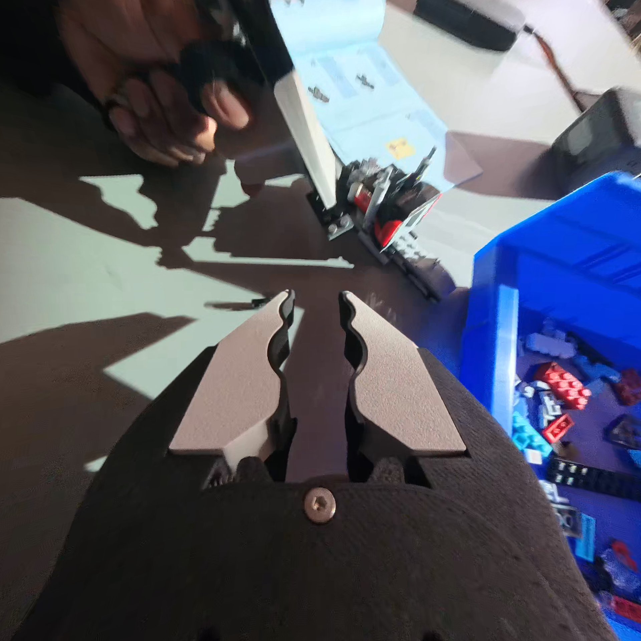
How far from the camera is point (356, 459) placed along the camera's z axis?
0.167m

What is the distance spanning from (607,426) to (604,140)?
241mm

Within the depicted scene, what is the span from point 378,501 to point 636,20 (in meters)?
4.696

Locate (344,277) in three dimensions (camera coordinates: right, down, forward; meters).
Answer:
(0.018, -0.033, 0.206)

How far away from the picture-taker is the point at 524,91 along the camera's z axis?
1.044 ft

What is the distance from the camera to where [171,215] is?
0.199 meters

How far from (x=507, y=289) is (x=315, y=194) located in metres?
0.130

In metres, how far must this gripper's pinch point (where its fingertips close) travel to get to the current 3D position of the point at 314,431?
0.086

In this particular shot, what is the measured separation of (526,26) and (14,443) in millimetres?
638

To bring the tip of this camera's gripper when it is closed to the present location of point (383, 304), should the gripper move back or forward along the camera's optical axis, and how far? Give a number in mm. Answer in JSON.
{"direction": "forward", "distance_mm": 51}

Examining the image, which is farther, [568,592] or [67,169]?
[67,169]

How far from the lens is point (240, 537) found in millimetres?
46

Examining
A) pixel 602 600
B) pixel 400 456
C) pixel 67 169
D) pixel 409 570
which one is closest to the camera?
pixel 409 570

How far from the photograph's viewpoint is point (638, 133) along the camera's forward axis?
0.723 feet

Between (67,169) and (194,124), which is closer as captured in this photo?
(194,124)

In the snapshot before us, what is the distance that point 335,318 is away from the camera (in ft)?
0.637

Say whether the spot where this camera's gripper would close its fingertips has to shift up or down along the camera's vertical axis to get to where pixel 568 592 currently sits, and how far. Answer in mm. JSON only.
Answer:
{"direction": "down", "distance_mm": 60}

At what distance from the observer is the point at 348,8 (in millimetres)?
258

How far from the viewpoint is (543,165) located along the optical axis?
0.282 m

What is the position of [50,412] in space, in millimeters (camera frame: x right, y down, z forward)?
(-151, 51, 151)

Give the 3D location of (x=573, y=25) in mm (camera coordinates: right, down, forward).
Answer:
(364, -424, 387)

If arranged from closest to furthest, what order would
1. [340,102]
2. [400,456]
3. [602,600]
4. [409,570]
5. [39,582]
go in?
[409,570] → [400,456] → [39,582] → [602,600] → [340,102]

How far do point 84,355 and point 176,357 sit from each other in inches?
2.04

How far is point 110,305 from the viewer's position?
0.173m

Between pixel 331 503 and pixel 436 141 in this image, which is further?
pixel 436 141

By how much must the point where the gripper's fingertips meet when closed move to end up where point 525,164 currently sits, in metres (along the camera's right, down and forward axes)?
(0.214, -0.147, 0.126)

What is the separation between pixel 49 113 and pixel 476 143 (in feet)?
1.235
